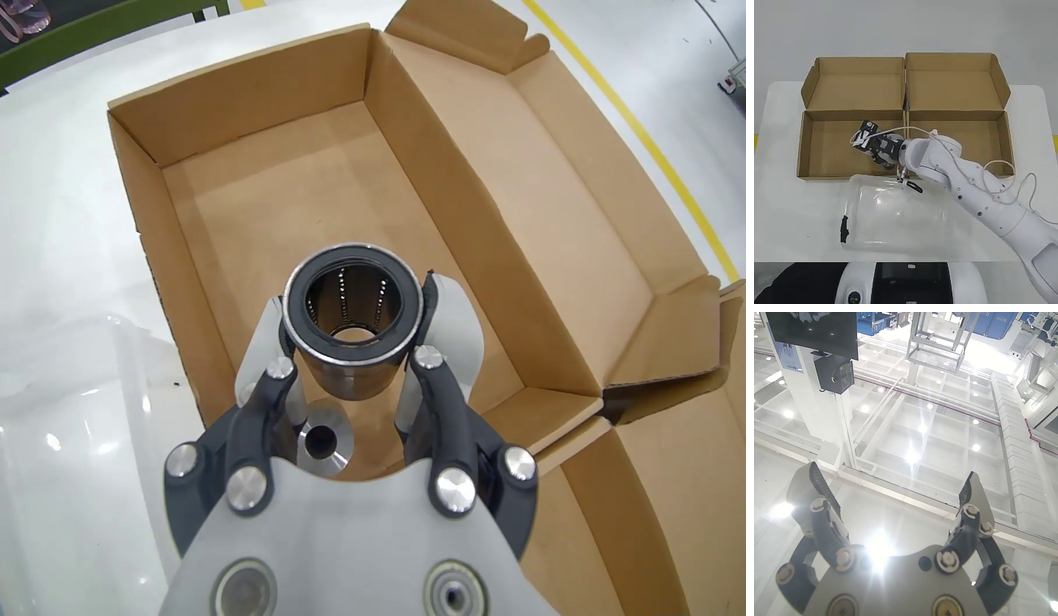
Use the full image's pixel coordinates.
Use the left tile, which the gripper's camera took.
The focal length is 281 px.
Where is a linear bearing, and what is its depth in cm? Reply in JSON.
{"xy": [349, 373], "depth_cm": 10.1}
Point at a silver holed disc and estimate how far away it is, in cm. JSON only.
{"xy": [326, 443], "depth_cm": 15.9}
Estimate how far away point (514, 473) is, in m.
0.064
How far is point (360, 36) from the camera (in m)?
0.216
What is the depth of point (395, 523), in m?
0.052
